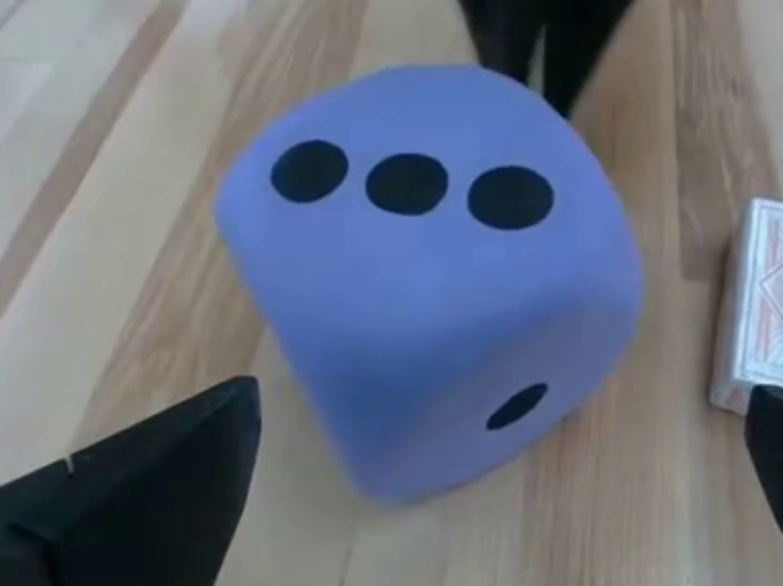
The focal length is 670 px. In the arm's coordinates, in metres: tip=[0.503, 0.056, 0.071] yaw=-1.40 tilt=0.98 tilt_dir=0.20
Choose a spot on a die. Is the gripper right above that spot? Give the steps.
Die: at (434, 274)
Where the gripper would land: (498, 541)
Error right in the picture ≈ -0.012 m
Error up in the picture ≈ 0.024 m
Picture right, in the arm's axes = (cos(yaw), sin(yaw)) = (cos(-1.40), sin(-1.40)) = (0.170, -0.985)
Picture up, in the arm's axes = (-sin(yaw), cos(yaw)) = (0.985, 0.170)
Move = error right × picture right + error up × picture up = -0.012 × (0.170, -0.985) + 0.024 × (0.985, 0.170) = (0.022, 0.016) m
New position = tip + move = (0.503, 0.056) + (0.022, 0.016) = (0.525, 0.072) m
Distance to move = √(0.022² + 0.016²) = 0.027 m
Lined up (within 0.02 m)? 0.027 ≥ 0.02, so no
